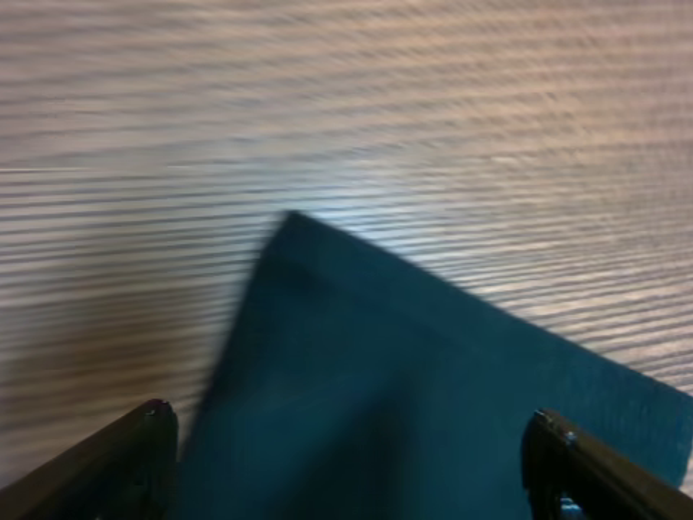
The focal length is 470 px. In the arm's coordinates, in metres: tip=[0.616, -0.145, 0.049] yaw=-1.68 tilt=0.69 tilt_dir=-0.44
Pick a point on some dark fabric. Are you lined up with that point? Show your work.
Dark fabric: pixel (383, 384)
Going straight down, the gripper lands at: (309, 402)
Error right in the image ≈ 0.023 m
Error up in the image ≈ 0.004 m
Image right, in the arm's axes = (cos(yaw), sin(yaw)) = (cos(-1.68), sin(-1.68)) = (-0.109, -0.994)
Image up, in the arm's axes = (-sin(yaw), cos(yaw)) = (0.994, -0.109)
Move = error right × image right + error up × image up = 0.023 × (-0.109, -0.994) + 0.004 × (0.994, -0.109) = (0.001, -0.023) m
New position = tip + move = (0.616, -0.145) + (0.001, -0.023) = (0.617, -0.168) m
Distance to move = √(0.001² + (-0.023)²) = 0.023 m
Lined up (within 0.02 m)? 0.023 ≥ 0.02, so no
